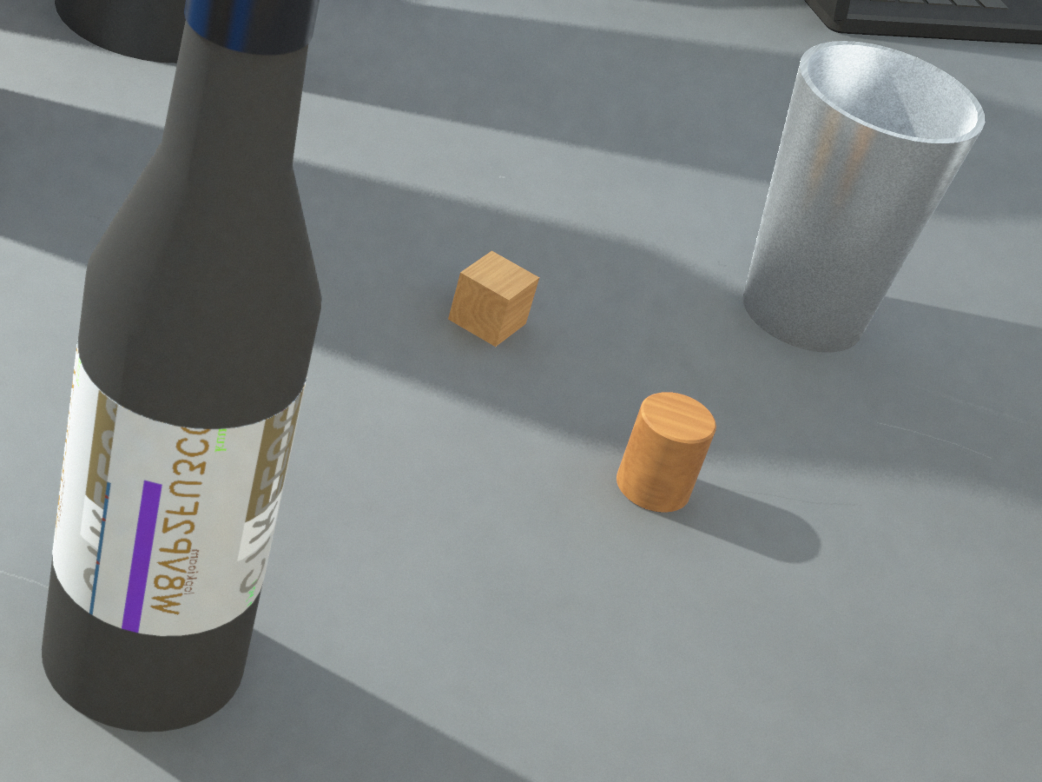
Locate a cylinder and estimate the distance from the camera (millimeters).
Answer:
(665, 452), 660 millimeters

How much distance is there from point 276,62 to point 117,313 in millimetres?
77

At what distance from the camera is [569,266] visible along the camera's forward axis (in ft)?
2.587

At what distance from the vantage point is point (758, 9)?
1030 mm

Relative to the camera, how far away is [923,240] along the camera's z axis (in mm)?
875

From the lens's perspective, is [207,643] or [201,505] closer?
[201,505]

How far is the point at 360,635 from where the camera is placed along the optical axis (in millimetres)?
596

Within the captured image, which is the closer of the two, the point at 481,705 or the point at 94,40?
the point at 481,705

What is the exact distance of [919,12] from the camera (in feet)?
3.436

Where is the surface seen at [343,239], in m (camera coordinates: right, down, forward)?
(-0.071, -0.061, 0.765)

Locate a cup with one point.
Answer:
(854,188)

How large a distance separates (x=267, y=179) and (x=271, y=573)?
190 millimetres

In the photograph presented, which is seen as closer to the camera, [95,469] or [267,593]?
[95,469]

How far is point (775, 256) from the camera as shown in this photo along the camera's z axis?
30.12 inches

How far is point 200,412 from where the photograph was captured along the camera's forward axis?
0.474 meters

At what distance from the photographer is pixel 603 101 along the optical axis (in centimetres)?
90.7

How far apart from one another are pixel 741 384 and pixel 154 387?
0.332 meters

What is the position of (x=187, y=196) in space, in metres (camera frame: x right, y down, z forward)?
(-0.079, -0.046, 0.452)

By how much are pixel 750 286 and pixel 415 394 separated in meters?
0.168
